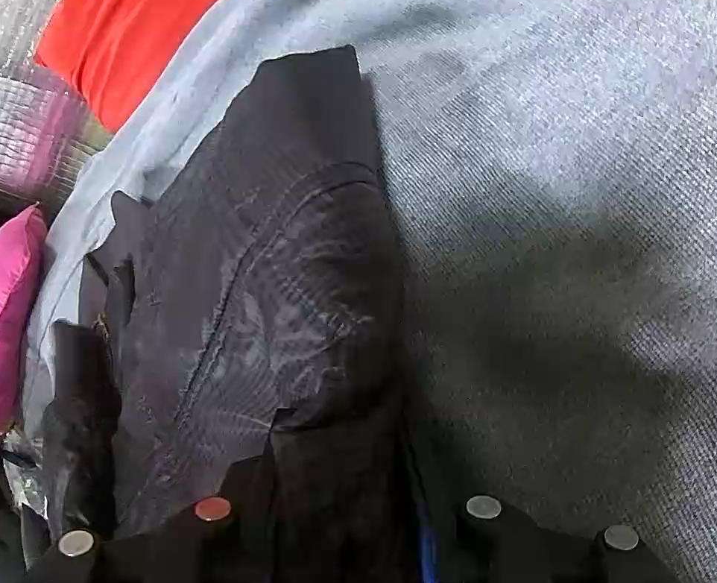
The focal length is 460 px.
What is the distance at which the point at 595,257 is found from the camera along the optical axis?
10.5 centimetres

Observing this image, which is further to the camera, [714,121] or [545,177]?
[545,177]

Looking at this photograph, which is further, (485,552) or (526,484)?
(526,484)

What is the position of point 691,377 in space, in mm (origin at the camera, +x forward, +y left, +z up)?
(80, -73, -18)

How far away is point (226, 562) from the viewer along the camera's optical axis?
6.9 cm

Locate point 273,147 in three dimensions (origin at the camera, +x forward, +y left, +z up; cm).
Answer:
(14.3, 2.8, 4.7)

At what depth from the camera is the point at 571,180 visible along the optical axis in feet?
0.372

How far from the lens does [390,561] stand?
0.085m

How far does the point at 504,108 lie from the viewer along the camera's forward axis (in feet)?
0.440

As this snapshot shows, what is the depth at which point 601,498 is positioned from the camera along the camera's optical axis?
0.089 meters

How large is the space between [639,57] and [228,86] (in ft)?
0.860

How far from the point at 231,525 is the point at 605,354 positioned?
0.090 metres

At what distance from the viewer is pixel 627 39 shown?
0.337 feet

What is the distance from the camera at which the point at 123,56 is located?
1.864ft

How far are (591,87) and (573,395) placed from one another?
8.6 cm

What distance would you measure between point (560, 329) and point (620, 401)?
2.5 cm

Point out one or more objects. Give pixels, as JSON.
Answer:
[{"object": "jacket", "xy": [259, 282]}]

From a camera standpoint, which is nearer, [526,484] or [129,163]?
[526,484]
